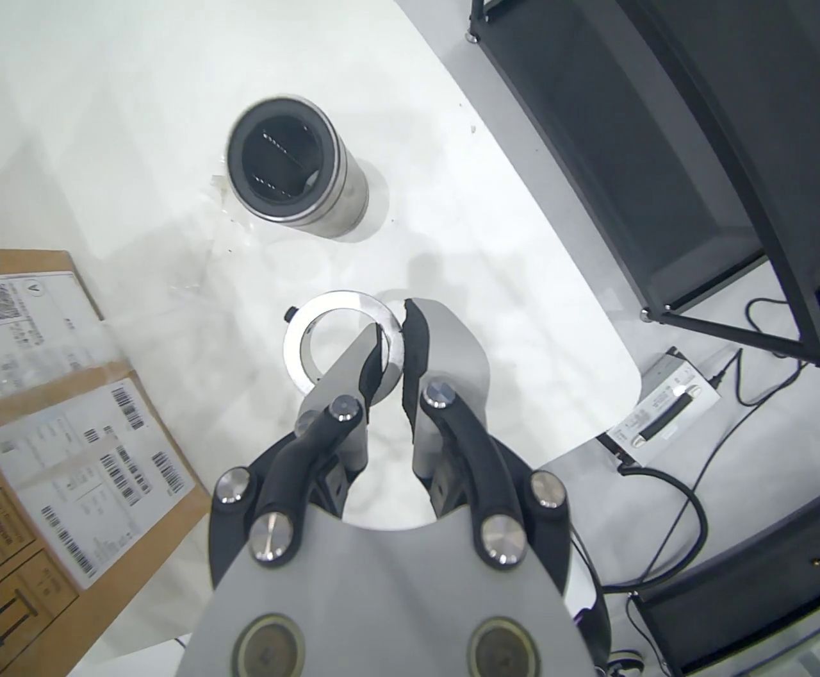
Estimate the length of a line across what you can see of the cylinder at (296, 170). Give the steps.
Actual size: about 5.1 cm
Edge pixels: (243, 205), (341, 141)
Apparent size = sqrt((341 - 243)^2 + (205 - 141)^2) = 117 px
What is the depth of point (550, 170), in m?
0.68
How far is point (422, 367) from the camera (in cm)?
9.9
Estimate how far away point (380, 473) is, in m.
0.22
